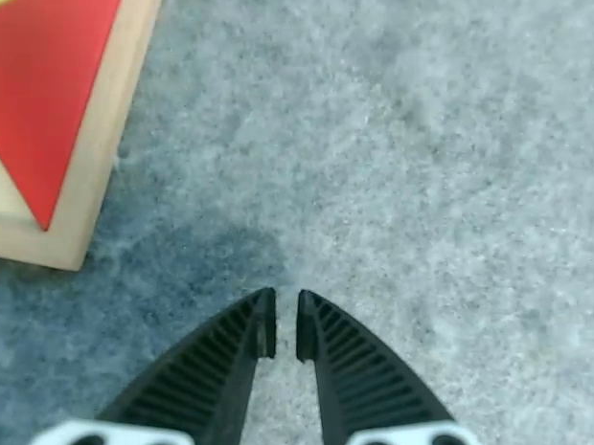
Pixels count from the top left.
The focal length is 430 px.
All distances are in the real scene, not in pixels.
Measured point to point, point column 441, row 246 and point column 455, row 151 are 3.5 centimetres apart.
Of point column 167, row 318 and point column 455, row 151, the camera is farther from point column 455, row 151.
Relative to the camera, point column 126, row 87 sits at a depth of 13.6 centimetres.
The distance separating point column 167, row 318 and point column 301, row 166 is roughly 6.4 centimetres.
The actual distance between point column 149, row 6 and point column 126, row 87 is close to 2.8 centimetres.
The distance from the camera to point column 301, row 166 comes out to 14.6 centimetres.
